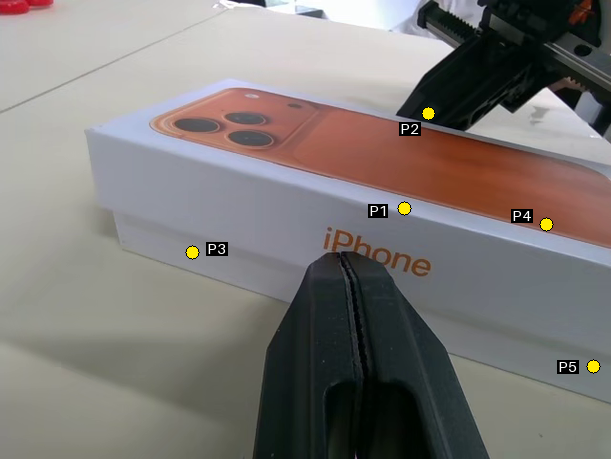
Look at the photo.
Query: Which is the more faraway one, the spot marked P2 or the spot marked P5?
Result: The spot marked P2.
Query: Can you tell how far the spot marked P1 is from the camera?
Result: 3.8 inches.
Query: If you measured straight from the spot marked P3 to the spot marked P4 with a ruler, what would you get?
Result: 4.4 inches.
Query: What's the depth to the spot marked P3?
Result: 5.3 inches.
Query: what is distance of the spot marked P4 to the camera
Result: 4.0 inches.
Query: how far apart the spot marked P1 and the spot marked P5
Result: 2.9 inches.
